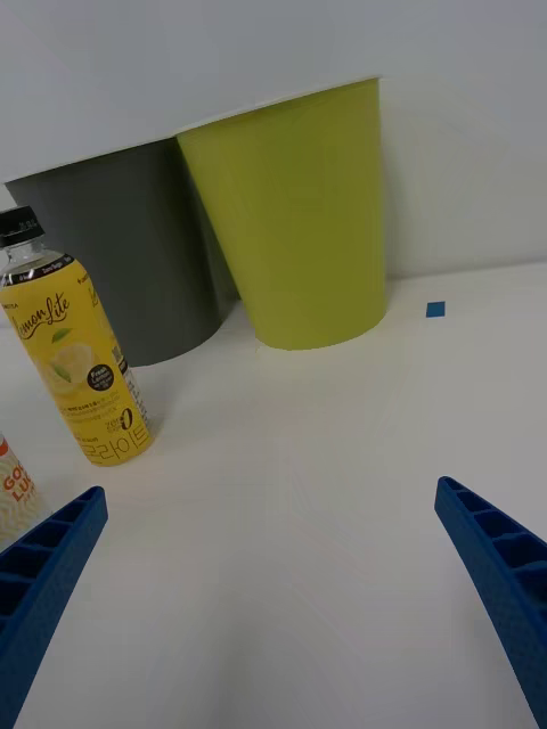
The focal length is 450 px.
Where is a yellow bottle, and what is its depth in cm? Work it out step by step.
Location: (56, 310)
Edge pixels: (30, 355), (105, 314)
Apparent size = √((105 - 30)² + (355 - 314)²) = 85 px
Real size ≈ 6.1 cm
Distance from the camera = focal length · real size / apparent size = 450 · 6.1 / 85 = 32.3 cm
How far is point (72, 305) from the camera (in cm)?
31.8
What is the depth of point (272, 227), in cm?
40.4
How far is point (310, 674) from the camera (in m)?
0.202
